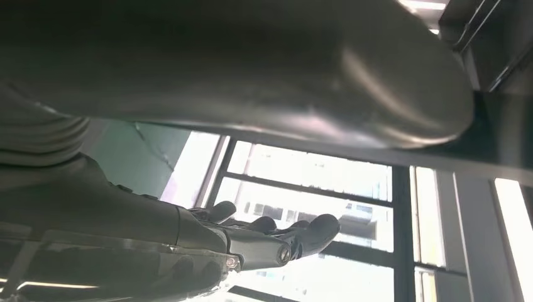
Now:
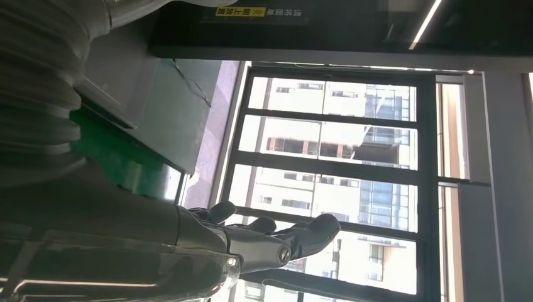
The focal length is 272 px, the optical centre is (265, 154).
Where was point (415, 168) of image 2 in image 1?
[392, 251]
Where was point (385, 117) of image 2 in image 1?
[363, 195]
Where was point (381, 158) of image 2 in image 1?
[360, 232]
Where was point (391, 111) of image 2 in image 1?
[369, 189]
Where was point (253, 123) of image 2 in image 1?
[231, 186]
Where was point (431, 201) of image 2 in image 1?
[408, 286]
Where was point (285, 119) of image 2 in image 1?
[263, 186]
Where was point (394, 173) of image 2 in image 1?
[371, 254]
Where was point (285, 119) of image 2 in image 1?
[263, 185]
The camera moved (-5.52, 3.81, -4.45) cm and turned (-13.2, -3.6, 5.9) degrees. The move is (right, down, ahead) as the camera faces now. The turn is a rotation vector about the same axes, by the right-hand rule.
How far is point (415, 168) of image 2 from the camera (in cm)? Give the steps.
Match in image 1: (392, 251)
Lens distortion: small
Corrected for the turn = (392, 251) rotated by (13.2, 3.6, -5.9) degrees = (413, 173)
Parallax in y = 173 - 168 = 5 px, too small to triangulate
Depth ≈ 284.6 cm
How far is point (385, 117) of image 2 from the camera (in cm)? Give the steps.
Match in image 1: (363, 195)
Lens distortion: small
Corrected for the turn = (363, 195) rotated by (13.2, 3.6, -5.9) degrees = (383, 121)
Parallax in y = 121 - 117 = 4 px, too small to triangulate
Depth ≈ 311.4 cm
